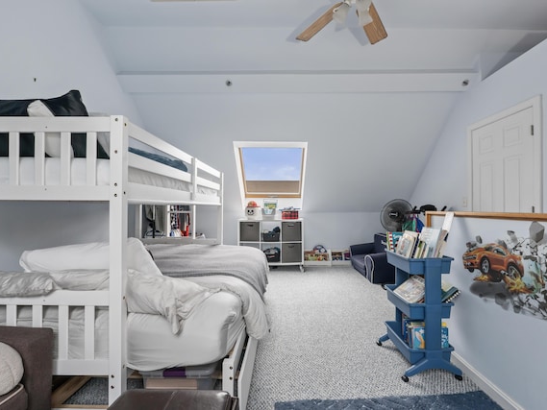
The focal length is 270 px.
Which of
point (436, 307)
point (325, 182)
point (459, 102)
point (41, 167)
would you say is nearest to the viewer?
point (41, 167)

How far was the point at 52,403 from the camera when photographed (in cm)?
137

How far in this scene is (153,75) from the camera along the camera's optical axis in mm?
3379

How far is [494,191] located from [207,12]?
3473mm

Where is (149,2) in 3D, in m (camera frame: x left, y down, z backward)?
(1.13, -1.86, -2.55)

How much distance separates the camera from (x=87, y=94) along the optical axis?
9.22 feet

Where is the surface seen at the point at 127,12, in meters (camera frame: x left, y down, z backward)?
(1.42, -1.89, -2.72)

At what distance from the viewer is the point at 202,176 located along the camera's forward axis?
4791 millimetres

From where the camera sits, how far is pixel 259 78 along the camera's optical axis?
132 inches

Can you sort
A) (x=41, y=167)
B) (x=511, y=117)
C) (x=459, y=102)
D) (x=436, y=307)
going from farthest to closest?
(x=459, y=102), (x=511, y=117), (x=436, y=307), (x=41, y=167)

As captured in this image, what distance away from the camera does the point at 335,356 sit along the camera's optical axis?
195 cm

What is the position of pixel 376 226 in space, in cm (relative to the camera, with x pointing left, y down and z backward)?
(-201, 41, -519)

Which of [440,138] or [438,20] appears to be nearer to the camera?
[438,20]

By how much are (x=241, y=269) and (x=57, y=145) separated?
48.2 inches

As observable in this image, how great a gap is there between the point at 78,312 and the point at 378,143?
4.02m

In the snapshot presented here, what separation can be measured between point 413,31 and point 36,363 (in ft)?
12.8

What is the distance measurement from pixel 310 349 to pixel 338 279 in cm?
215

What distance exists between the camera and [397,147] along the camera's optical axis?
4.10 metres

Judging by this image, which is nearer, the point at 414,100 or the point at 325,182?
the point at 414,100

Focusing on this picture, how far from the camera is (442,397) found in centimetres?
149

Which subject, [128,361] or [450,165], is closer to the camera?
[128,361]

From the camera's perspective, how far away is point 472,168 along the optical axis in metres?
3.13

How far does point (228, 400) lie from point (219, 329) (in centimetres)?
39
